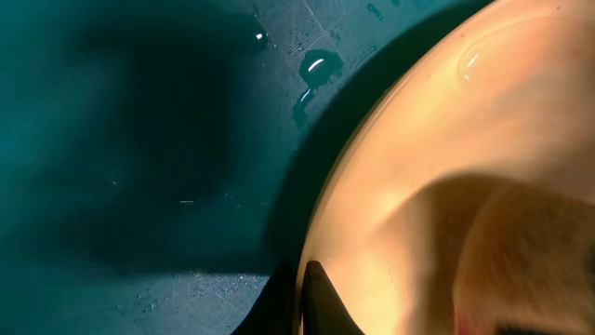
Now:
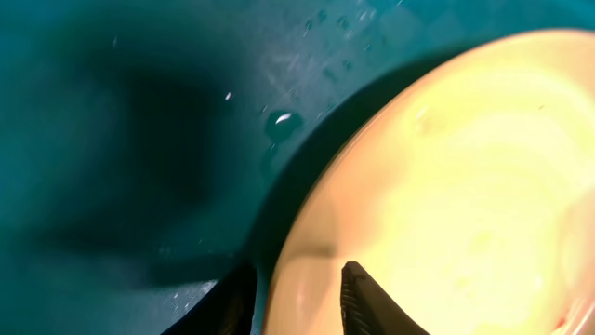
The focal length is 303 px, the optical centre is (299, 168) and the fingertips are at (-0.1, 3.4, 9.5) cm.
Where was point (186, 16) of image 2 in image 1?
out of view
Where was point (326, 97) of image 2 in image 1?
[370, 36]
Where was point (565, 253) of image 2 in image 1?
out of view
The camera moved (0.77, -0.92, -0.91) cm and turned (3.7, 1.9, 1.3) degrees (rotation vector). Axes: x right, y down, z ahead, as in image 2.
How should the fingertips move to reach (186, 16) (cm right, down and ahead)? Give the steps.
Same point in image 1: out of view, so can't triangulate
Depth: about 8.2 cm
Right of the camera = (x - centre x) * depth / focal length = (186 - 299) * 8.2 / 303 = -3.1 cm
Down from the camera = (y - centre y) * depth / focal length = (16 - 168) * 8.2 / 303 = -4.1 cm
Offset = (right, down, depth) - fingertips = (-3.1, -4.1, 8.2) - (-0.1, 3.4, 9.5) = (-3.0, -7.5, -1.3) cm
Between the fingers? no
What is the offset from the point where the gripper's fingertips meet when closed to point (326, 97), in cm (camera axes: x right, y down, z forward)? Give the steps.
Same point in image 1: (370, 36)
Lens distortion: small
Without the rotation = (370, 36) rotated by (-3.7, -1.9, -1.3) degrees = (355, 58)
Shift in y = 58 - 97 = -39 px
Pixels from centre = 58 - 168 = -110 px
Depth = (focal length * move down - pixels from centre * move ahead) / shift = (303 * (-0.92) - (-110) * (-0.91)) / (-39) = (-278.76 - 100.1) / (-39) = -378.86 / (-39) = 9.7 cm
Right of the camera = (x - centre x) * depth / focal length = (326 - 299) * 9.7 / 303 = 0.9 cm
Down from the camera = (y - centre y) * depth / focal length = (97 - 168) * 9.7 / 303 = -2.3 cm
Offset = (right, down, depth) - fingertips = (0.9, -2.3, 9.7) - (-0.1, 3.4, 9.5) = (1.0, -5.7, 0.2) cm
Between the fingers? no
